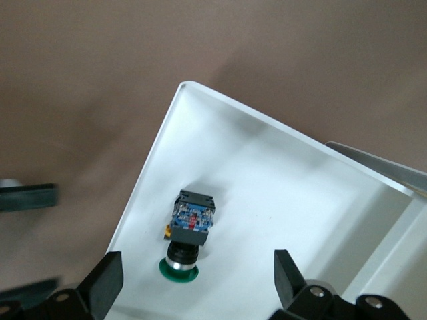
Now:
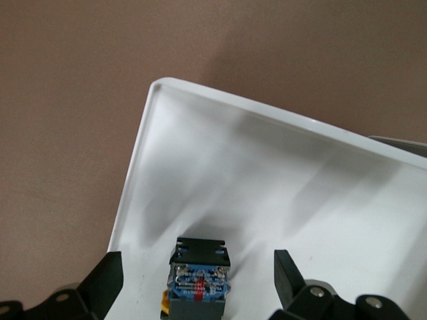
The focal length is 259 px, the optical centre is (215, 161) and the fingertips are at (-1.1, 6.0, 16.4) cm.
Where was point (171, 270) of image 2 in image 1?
[175, 206]
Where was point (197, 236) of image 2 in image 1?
[195, 190]
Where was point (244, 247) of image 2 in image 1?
[225, 203]
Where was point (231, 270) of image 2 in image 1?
[214, 215]
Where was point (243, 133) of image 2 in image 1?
[241, 127]
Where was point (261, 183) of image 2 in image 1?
[244, 161]
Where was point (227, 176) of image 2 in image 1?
[222, 153]
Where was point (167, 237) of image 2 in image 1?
[174, 188]
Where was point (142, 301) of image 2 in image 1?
[149, 232]
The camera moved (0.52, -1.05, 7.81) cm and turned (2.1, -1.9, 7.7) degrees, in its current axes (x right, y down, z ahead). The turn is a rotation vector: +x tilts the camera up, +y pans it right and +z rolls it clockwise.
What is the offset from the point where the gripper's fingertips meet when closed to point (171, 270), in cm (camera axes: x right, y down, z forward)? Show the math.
In image 1: (175, 206)
Lens distortion: small
With the camera's turn undone = (175, 206) rotated by (-2.1, 1.9, -7.7) degrees = (190, 220)
Parallax in y = 220 - 270 = -50 px
Pixels from centre = 220 - 161 = 59 px
Depth = (focal length * move down - pixels from centre * move ahead) / parallax = (259 * (-1.05) - 59 * 7.81) / (-50) = (-271.95 - 460.79) / (-50) = -732.74 / (-50) = 14.7 cm
Right of the camera = (x - centre x) * depth / focal length = (171 - 215) * 14.7 / 259 = -2.5 cm
Down from the camera = (y - centre y) * depth / focal length = (270 - 161) * 14.7 / 259 = 6.2 cm
From the fingertips = (right, down, depth) - fingertips = (-2.5, 6.2, 14.7) - (-1.1, 6.0, 16.4) = (-1.4, 0.2, -1.7) cm
Between the fingers? yes
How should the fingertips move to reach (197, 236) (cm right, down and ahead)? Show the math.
In image 1: (195, 190)
Lens distortion: small
With the camera's turn undone = (195, 190) rotated by (-2.1, 1.9, -7.7) degrees = (208, 201)
Parallax in y = 201 - 236 = -35 px
Pixels from centre = 201 - 161 = 40 px
Depth = (focal length * move down - pixels from centre * move ahead) / parallax = (259 * (-1.05) - 40 * 7.81) / (-35) = (-271.95 - 312.4) / (-35) = -584.35 / (-35) = 16.7 cm
Right of the camera = (x - centre x) * depth / focal length = (197 - 215) * 16.7 / 259 = -1.2 cm
Down from the camera = (y - centre y) * depth / focal length = (236 - 161) * 16.7 / 259 = 4.8 cm
From the fingertips = (right, down, depth) - fingertips = (-1.2, 4.8, 16.7) - (-1.1, 6.0, 16.4) = (-0.1, -1.2, 0.3) cm
Between the fingers? maybe
